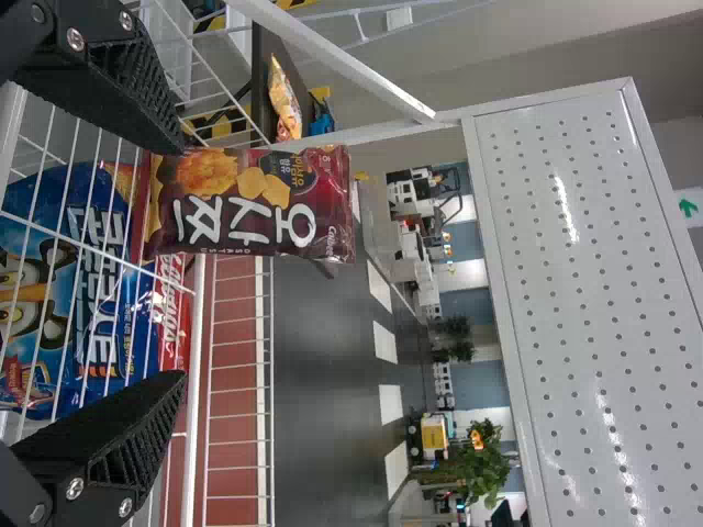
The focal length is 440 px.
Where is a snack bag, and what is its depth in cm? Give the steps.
Position in the image: (225, 202)
Endpoints: (149, 204), (349, 204)
Span in the image = 349 - 149 = 200 px
Actual span: about 22.5 cm
Distance from the camera = focal length * actual span / span in the image = 440 * 22.5 / 200 = 49.5 cm
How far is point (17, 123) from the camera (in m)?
0.327
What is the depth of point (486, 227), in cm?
46.5
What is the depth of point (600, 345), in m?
0.407
